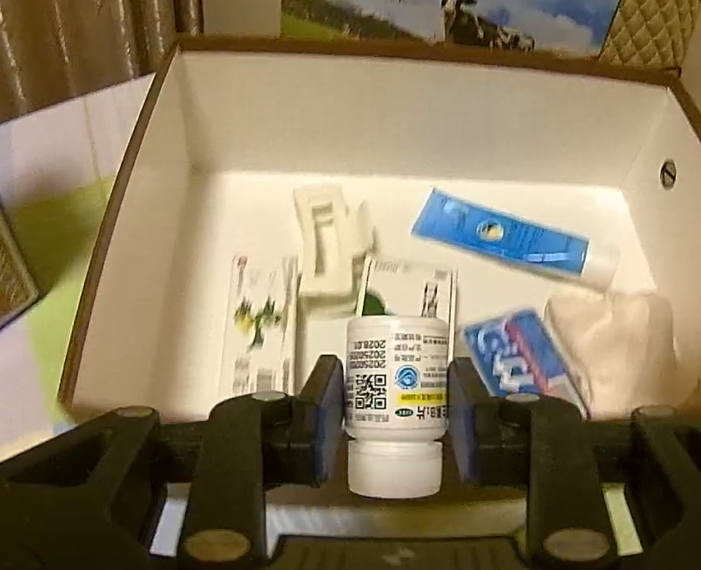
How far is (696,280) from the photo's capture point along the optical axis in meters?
0.35

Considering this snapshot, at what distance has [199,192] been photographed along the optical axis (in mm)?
421

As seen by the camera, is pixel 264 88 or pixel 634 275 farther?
pixel 634 275

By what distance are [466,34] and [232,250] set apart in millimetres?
239

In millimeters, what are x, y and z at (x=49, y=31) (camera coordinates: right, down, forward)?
(-675, -537, 1161)

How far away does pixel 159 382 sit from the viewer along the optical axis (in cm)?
33.6

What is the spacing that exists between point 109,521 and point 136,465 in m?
0.02

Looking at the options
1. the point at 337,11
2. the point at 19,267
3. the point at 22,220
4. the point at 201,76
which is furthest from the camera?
the point at 337,11

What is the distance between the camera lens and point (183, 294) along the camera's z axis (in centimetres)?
37.4

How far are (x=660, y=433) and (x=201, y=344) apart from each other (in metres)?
0.30

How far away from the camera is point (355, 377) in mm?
149

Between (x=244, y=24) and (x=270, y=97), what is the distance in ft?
2.56

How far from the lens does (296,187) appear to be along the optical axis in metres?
0.40

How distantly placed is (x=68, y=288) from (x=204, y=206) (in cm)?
11.0

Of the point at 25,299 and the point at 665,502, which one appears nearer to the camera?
the point at 665,502

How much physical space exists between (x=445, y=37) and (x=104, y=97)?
0.29 meters

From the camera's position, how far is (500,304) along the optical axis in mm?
386

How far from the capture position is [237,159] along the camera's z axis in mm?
426

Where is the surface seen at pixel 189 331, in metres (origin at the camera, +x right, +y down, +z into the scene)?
(-0.096, 0.028, 0.362)

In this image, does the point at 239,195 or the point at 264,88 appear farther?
the point at 239,195

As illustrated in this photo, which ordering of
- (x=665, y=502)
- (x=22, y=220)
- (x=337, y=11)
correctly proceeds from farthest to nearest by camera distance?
1. (x=337, y=11)
2. (x=22, y=220)
3. (x=665, y=502)

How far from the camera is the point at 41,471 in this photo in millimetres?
80

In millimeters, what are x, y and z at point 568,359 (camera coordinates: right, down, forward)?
(122, 43, 332)
